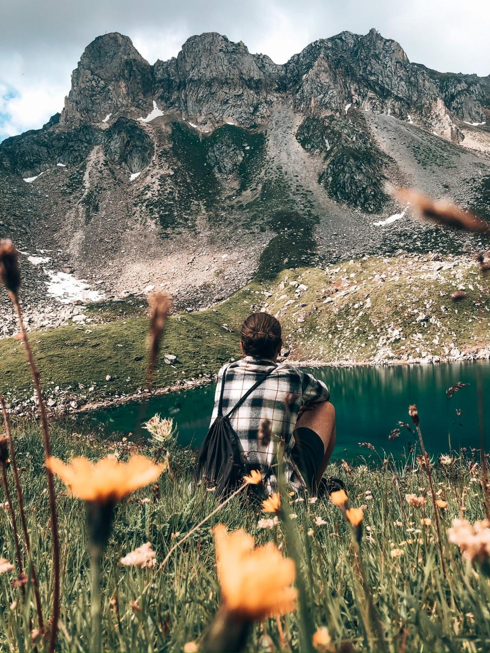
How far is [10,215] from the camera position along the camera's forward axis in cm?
6256

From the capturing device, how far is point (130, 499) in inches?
96.7

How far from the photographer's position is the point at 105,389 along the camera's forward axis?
24.1 meters

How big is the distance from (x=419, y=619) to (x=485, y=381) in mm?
24524

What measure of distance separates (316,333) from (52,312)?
30.4 metres

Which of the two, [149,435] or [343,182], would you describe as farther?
[343,182]

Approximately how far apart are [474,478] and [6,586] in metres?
3.12

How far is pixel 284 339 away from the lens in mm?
39062

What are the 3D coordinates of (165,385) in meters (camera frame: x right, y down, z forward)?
(-5.75, 4.26, 26.66)

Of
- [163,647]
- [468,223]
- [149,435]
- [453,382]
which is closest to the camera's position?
[468,223]

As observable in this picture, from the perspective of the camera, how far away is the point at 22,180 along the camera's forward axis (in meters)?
73.1

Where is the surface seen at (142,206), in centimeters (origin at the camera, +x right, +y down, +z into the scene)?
(-1906, -2227, 6844)

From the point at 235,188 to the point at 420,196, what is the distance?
78539 millimetres

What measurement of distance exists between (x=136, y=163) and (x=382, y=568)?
8714cm

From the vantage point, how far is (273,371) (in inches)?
138

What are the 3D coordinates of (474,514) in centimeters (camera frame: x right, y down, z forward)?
(145, 119, 233)

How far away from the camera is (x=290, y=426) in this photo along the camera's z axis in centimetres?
295

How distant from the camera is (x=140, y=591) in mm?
1092

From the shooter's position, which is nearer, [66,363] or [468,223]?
[468,223]

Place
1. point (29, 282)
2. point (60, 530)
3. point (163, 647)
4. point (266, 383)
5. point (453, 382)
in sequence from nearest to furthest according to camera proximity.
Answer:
1. point (163, 647)
2. point (60, 530)
3. point (266, 383)
4. point (453, 382)
5. point (29, 282)

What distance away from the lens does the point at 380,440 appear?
547 inches

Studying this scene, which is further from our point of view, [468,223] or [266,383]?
[266,383]

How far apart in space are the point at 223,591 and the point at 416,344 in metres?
34.1
